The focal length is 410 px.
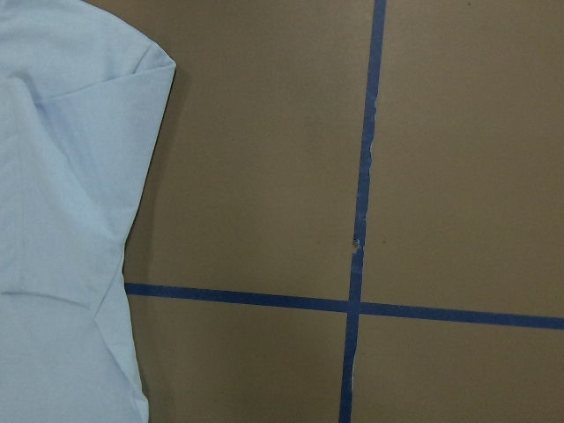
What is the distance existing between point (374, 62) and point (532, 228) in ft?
0.64

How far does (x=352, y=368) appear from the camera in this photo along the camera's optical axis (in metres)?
0.34

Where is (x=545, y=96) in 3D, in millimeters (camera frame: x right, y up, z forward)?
(223, 97, 345)

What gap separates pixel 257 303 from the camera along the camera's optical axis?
34.5cm

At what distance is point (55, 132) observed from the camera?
13.73 inches

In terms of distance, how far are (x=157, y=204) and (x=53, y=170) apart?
0.09 m

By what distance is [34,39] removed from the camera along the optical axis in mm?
354

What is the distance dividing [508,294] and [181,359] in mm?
280

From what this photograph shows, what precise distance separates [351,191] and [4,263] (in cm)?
30.2

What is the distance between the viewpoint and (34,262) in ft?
1.14

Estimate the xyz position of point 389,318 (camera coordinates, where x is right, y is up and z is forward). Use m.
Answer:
(0.089, -0.091, 0.343)

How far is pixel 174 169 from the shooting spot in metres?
0.35

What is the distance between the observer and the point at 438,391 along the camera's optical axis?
34.0 cm

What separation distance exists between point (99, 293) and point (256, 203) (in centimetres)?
15.2

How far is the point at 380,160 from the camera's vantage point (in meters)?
0.35

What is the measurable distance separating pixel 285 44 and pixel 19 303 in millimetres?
316

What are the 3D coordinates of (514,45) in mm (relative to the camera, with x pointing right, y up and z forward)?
(197, 141, 346)

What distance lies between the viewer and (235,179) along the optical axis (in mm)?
348
